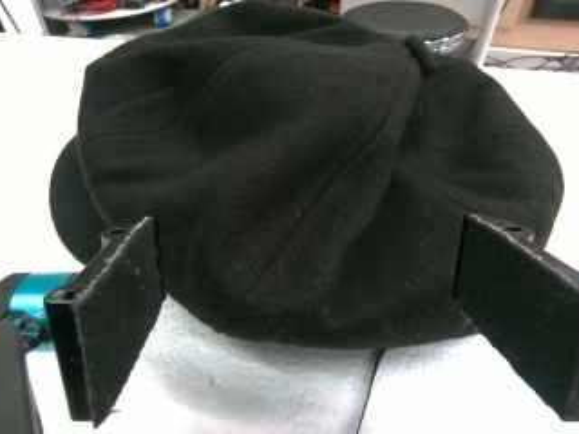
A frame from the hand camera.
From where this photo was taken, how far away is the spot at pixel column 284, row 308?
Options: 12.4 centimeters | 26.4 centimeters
12.4 centimeters
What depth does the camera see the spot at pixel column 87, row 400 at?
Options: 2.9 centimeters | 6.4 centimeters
6.4 centimeters
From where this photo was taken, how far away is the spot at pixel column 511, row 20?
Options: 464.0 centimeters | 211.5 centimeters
211.5 centimeters
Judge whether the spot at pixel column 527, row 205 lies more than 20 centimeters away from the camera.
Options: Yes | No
No
